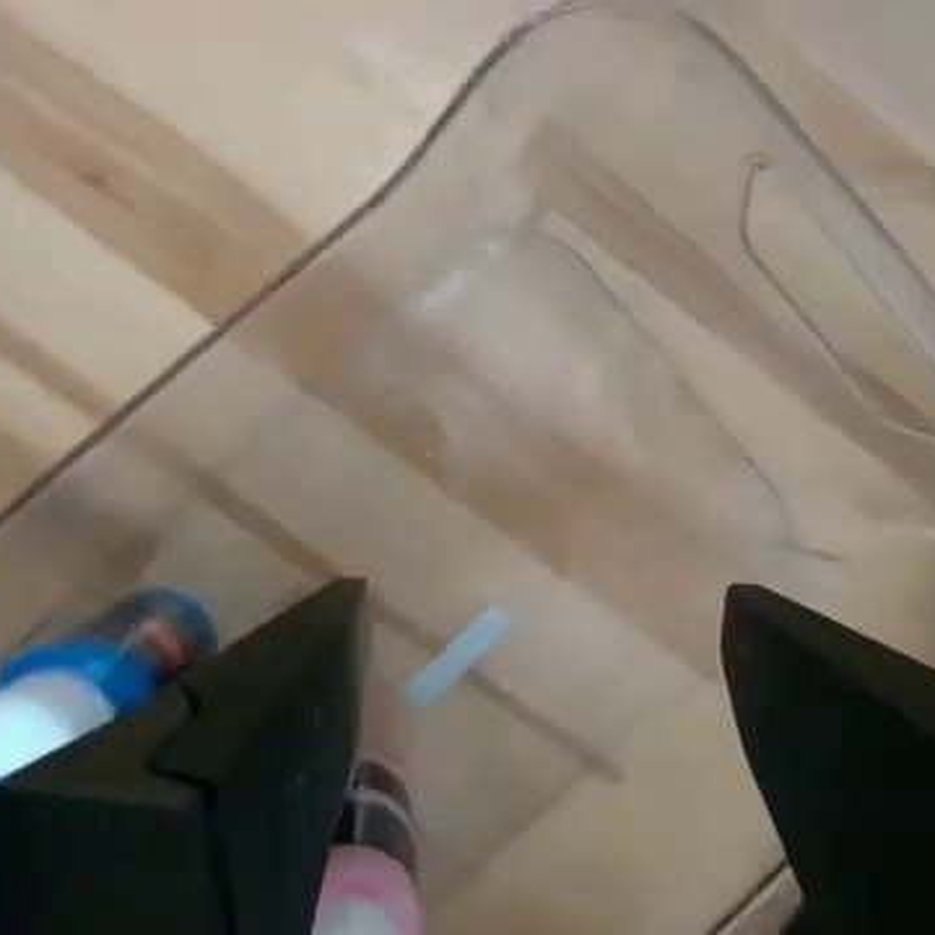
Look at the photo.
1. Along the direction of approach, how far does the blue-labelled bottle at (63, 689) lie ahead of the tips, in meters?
Approximately 0.040 m.
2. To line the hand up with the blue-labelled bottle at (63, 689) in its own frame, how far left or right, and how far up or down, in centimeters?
The gripper should go 8.8 cm to the left and 4.0 cm down.
